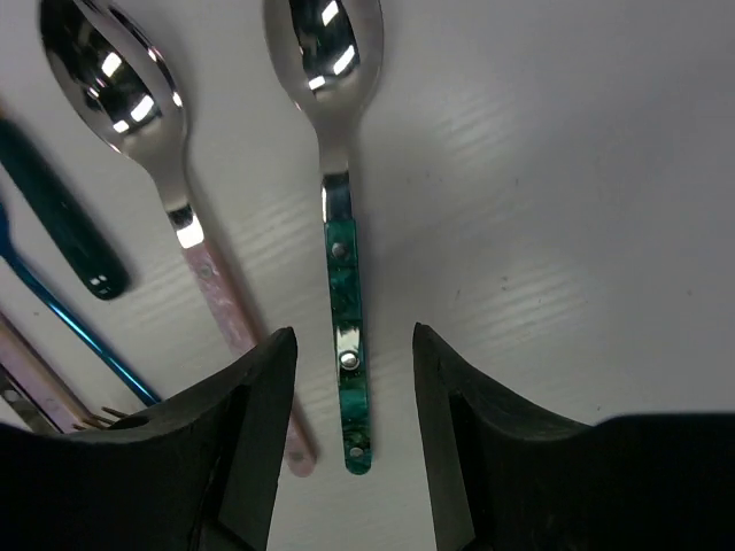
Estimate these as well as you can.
Q1. Would the gripper fingertips be able to reach the marbled teal handle seen at (347, 379) by moving at most 0.07m in a straight line?
A1. Yes.

Q2. In which horizontal direction in the image should the gripper be moved to increase its clearance from the pink handle seen at (196, 250)?
A2. Right.

Q3. With respect to the picture, does the marbled teal handle seen at (347, 379) head down or up to reach the pink handle seen at (196, 250)?
A3. Up.

Q4. Would the fingertips undershoot the pink handle seen at (196, 250) if the gripper advanced 0.026m?
A4. Yes.

